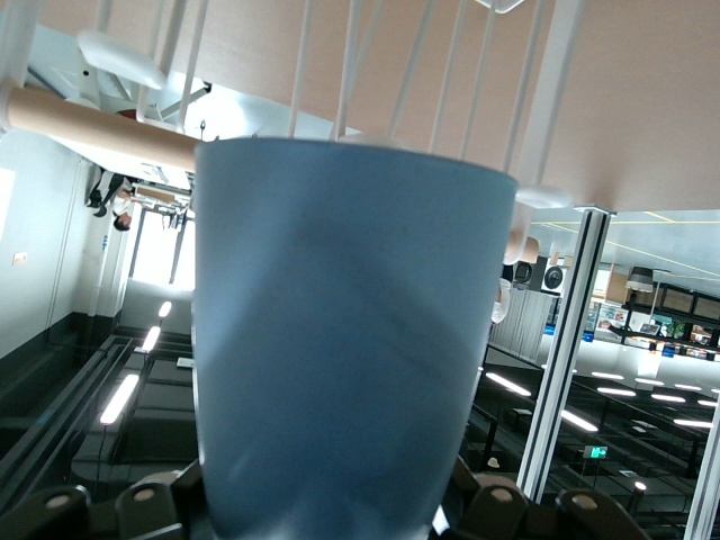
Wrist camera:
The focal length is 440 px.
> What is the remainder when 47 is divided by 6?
5
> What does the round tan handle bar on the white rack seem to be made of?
Wood
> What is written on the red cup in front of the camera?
The cup is blue, with no visible writing
> How far is the spot at column 394, row 28 from where the picture was taken, in inches?
14.1in
> Tell me the distance between the cup located at column 338, row 336 and the spot at column 656, row 124. Measure in inches.
19.0in
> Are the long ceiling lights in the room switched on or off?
The ceiling lights are switched on.
> Depth of the cup located at column 338, row 336 from the viewer, in inches?
3.5in
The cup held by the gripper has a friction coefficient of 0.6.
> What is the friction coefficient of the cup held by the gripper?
0.6
> Find out if the spot at column 219, row 300 is farther than 8in from the camera
Yes or no?
no
